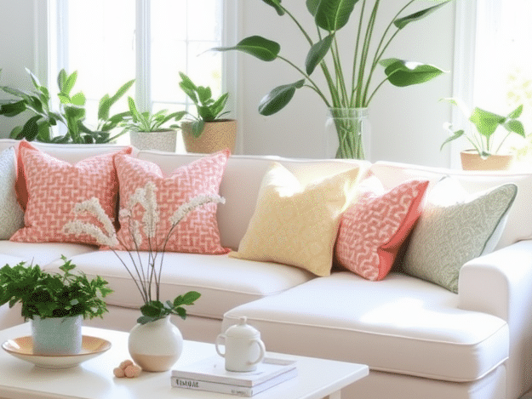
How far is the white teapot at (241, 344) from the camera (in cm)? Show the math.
Edges: (224, 367), (262, 341)
Real size ≈ 12.2 cm
Apparent size = sqrt((262 - 224)^2 + (367 - 341)^2) = 46 px
Focal length ≈ 1390 px
Distance = focal length * real size / apparent size = 1390 * 12.2 / 46 = 368.7 cm
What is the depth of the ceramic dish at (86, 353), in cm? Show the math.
Edges: (2, 348), (111, 346)
Real size ≈ 30.4 cm
Apparent size = sqrt((111 - 2)^2 + (348 - 346)^2) = 109 px
Distance = focal length * real size / apparent size = 1390 * 30.4 / 109 = 387.7 cm
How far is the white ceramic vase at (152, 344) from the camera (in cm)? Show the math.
Edges: (160, 318), (160, 372)
Real size ≈ 14.9 cm
Apparent size = 372 - 318 = 54 px
Distance = focal length * real size / apparent size = 1390 * 14.9 / 54 = 383.5 cm
